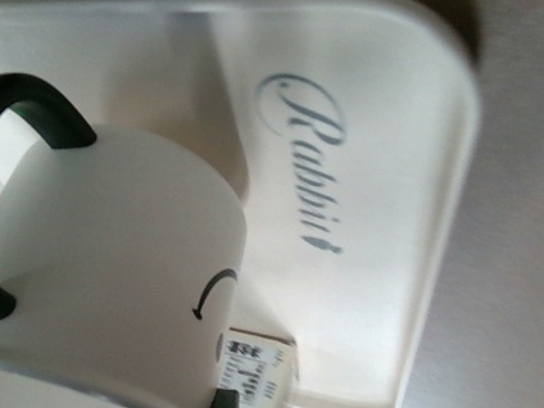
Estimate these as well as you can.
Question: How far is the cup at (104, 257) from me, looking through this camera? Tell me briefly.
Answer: Looks like 13 centimetres.

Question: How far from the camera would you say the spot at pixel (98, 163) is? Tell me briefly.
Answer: Depth: 14 centimetres.

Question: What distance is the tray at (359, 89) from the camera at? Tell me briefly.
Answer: Roughly 14 centimetres from the viewpoint.

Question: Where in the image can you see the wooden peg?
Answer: There isn't a wooden peg in this view.

